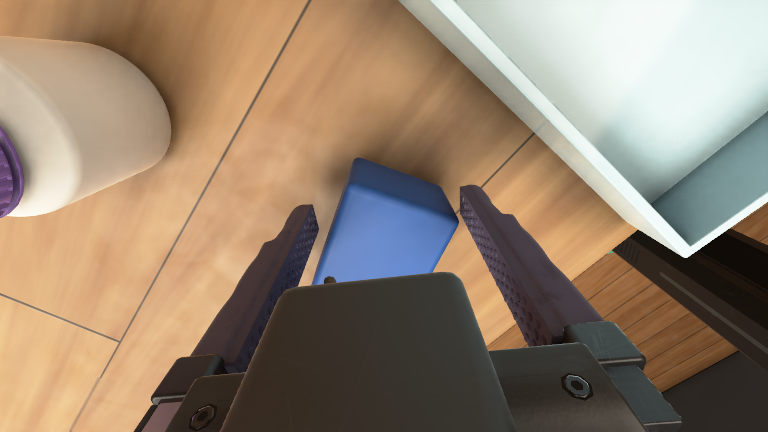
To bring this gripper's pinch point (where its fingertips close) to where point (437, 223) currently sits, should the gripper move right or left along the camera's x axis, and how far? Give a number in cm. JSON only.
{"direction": "right", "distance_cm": 2.5}

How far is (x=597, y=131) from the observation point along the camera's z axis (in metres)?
0.174

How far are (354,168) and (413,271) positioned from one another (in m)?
0.064

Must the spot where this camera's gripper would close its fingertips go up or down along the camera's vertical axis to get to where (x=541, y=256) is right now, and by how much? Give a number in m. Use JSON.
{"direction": "down", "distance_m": 0.018}

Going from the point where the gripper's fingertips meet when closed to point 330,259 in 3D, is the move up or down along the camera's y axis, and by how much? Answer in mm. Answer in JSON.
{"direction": "down", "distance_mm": 27}

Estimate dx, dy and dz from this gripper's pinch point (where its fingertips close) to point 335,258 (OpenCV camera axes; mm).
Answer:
(-27, 26, -12)

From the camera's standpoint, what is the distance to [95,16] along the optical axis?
14.9cm

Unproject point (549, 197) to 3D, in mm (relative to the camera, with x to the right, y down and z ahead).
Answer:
(110, -12, 199)

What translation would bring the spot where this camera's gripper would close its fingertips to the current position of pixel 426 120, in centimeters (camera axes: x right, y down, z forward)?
(2.3, -5.2, 0.6)

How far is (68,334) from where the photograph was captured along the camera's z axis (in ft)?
0.799

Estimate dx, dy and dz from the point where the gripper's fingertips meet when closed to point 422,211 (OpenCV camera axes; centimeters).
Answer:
(1.7, 0.2, -2.2)

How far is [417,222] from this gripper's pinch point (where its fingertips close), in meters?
0.026

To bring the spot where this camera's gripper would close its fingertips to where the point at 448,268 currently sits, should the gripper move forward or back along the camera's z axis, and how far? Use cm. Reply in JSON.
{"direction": "forward", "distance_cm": 5.4}

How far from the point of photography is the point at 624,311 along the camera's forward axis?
1.271m

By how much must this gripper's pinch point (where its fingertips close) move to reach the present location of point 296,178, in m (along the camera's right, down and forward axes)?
(-0.057, -0.019, 0.020)

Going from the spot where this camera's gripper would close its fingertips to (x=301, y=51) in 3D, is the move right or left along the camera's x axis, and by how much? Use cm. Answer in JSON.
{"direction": "left", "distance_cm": 4.5}

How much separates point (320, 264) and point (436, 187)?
83 millimetres

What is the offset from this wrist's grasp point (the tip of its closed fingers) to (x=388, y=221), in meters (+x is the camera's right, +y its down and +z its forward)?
(0.001, 0.007, -0.021)

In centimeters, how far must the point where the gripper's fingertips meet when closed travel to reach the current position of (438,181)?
4.4

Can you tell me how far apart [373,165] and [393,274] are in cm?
6.4
